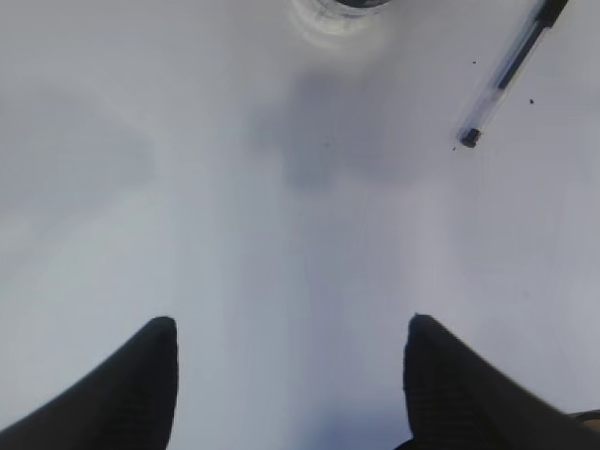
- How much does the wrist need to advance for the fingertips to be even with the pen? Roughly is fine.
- 209 millimetres
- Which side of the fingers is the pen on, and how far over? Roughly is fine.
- 143 millimetres to the right
